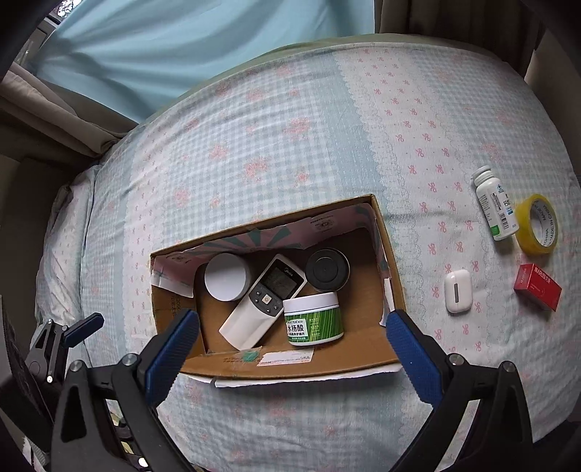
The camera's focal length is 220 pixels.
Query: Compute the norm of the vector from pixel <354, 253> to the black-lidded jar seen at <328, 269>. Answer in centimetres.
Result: ~5.2 cm
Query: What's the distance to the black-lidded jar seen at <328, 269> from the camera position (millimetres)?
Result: ~245 mm
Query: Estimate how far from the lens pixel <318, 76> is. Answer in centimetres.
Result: ~34.2 cm
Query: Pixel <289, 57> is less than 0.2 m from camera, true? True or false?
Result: false
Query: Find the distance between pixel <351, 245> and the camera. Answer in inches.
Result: ~10.9 in
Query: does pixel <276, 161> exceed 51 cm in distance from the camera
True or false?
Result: false
